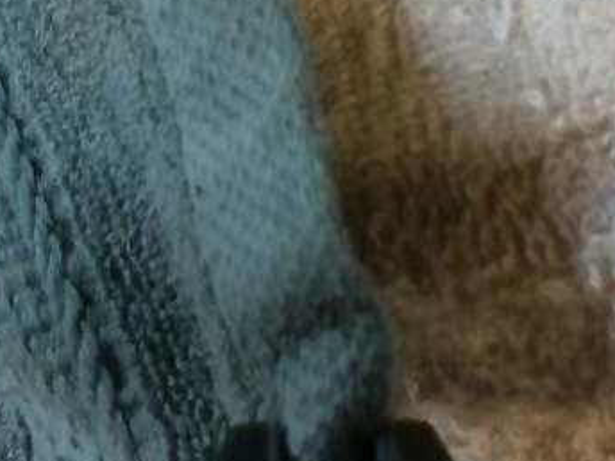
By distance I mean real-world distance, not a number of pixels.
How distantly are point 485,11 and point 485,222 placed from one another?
0.026m

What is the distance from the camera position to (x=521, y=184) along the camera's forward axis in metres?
0.135

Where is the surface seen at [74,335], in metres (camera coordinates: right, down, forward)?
(-0.030, 0.014, 0.141)

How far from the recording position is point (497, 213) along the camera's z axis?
137 mm

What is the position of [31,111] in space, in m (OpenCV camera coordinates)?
(-0.036, -0.015, 0.140)

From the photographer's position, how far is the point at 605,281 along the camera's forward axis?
134mm

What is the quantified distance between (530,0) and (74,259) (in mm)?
65

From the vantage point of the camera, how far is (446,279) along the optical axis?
0.141 metres

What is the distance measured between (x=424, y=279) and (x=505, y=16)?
0.114 feet

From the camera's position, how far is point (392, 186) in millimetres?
141

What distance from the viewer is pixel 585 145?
131 millimetres

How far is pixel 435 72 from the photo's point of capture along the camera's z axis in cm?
13.6

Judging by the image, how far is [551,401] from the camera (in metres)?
0.139

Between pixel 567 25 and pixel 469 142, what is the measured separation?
1.8cm

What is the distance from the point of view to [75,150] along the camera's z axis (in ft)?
0.453

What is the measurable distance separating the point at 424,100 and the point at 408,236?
18 mm

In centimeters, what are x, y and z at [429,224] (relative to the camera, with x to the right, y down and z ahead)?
(1.6, -0.1, 14.0)
